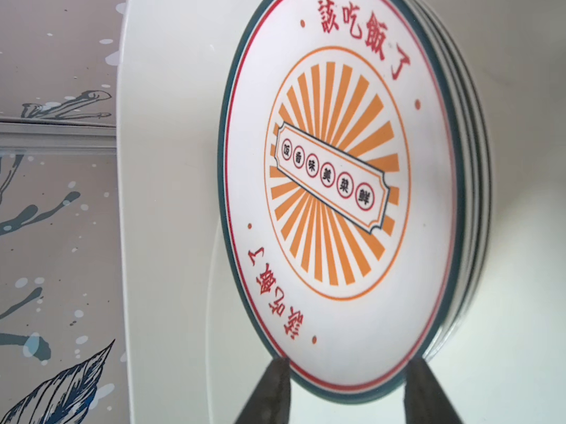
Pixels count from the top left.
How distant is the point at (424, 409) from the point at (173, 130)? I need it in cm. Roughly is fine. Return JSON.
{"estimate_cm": 22}
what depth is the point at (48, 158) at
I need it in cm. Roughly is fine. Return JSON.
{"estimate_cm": 64}
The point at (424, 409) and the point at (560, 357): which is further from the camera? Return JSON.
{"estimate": "point at (560, 357)"}
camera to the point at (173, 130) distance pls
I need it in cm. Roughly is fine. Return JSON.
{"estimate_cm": 24}
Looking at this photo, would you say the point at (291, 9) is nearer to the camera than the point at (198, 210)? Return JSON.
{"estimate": true}
